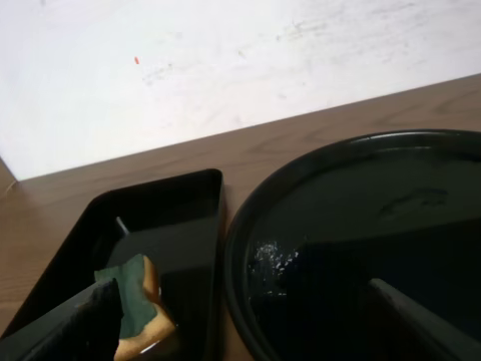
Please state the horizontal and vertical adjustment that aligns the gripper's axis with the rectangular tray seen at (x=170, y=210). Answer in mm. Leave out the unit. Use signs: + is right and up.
(-95, -158)
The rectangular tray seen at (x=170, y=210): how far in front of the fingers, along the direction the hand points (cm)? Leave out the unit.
30.9
